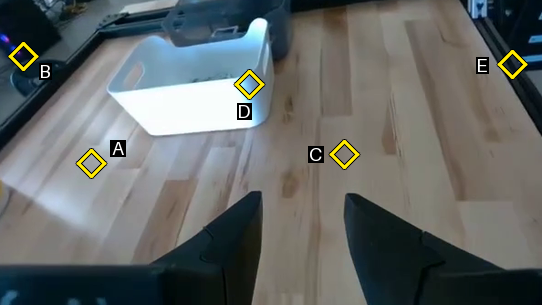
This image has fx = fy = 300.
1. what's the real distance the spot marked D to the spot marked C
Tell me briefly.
I'd say 131 mm.
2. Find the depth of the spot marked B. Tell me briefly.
Around 2750 mm.
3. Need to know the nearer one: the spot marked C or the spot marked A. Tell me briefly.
the spot marked C
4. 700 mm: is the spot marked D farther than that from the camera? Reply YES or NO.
NO
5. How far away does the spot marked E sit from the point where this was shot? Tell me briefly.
362 mm from the camera.
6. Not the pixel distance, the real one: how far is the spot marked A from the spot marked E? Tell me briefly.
My estimate is 565 mm.
